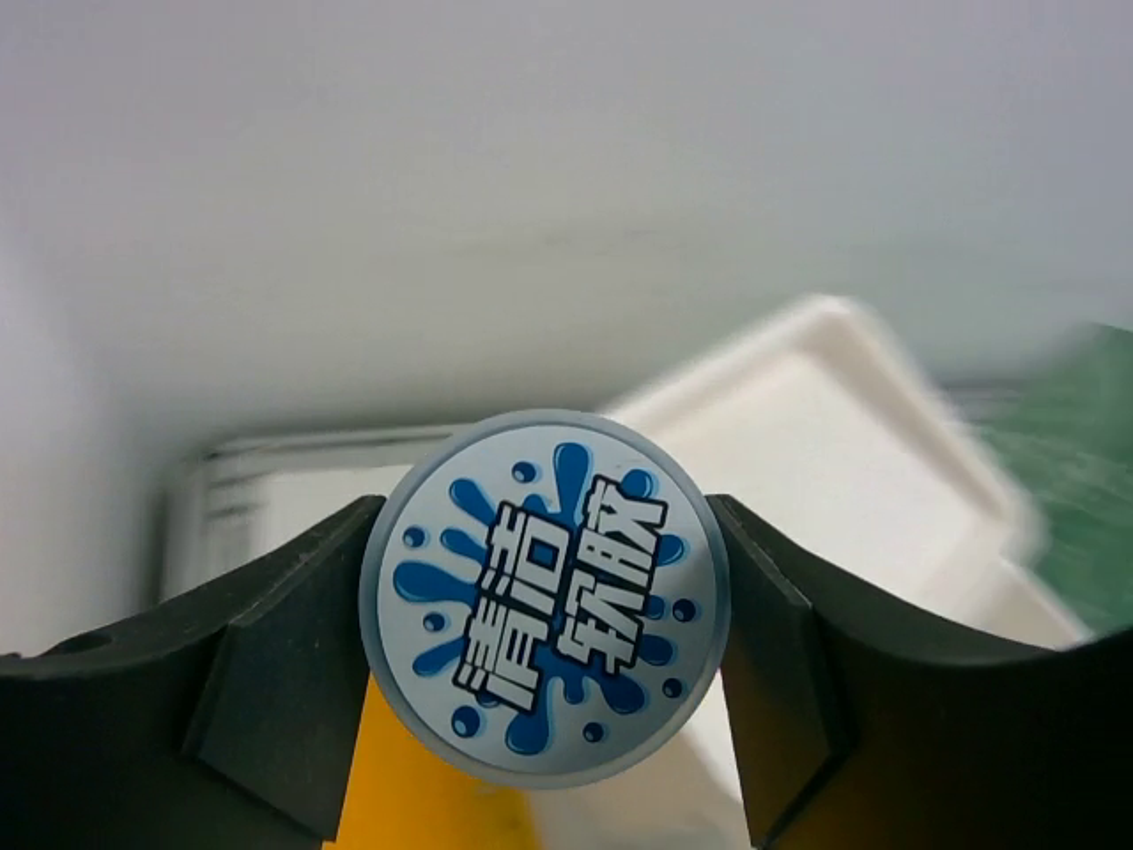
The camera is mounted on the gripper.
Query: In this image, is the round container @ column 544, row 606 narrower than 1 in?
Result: No
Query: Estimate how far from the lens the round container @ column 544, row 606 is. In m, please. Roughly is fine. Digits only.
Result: 0.11
